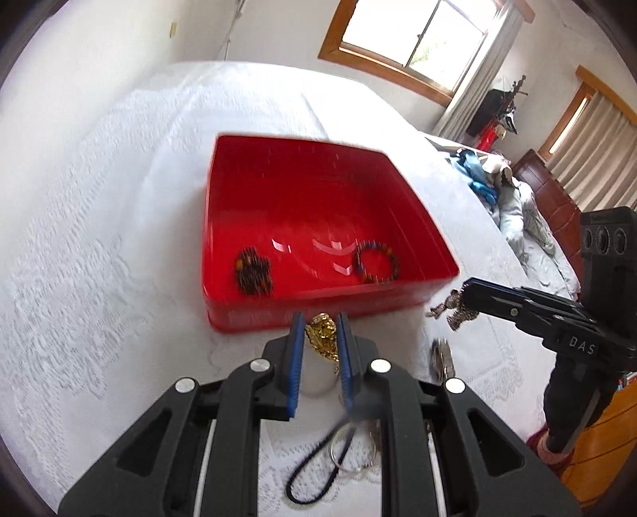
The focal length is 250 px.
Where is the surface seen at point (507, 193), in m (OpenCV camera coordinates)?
(1.248, -0.466, 1.233)

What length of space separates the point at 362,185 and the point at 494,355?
1.108ft

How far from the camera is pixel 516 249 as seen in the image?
1.089 meters

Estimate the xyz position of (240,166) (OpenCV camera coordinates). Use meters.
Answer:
(-0.109, -0.133, 0.307)

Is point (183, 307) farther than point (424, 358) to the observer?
No

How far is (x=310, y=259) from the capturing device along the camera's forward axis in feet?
0.898

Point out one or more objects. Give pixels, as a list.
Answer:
- white lace bedspread (99, 238)
- gold chain (325, 334)
- window (418, 35)
- dark beaded bracelet (254, 271)
- black cord (314, 465)
- multicoloured bead bracelet (376, 261)

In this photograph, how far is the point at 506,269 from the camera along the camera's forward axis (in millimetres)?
404

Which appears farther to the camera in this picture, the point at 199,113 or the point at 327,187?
the point at 199,113

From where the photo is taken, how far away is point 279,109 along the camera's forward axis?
498mm

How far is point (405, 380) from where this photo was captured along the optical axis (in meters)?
0.070

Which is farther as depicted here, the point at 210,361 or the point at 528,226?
the point at 528,226

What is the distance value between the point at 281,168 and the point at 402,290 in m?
0.238

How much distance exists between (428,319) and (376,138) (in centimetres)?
47.0

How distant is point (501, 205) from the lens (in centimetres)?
125.0

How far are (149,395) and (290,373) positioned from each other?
165mm

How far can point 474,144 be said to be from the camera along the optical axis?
2.217 metres

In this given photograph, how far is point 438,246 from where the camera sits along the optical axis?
0.268 meters
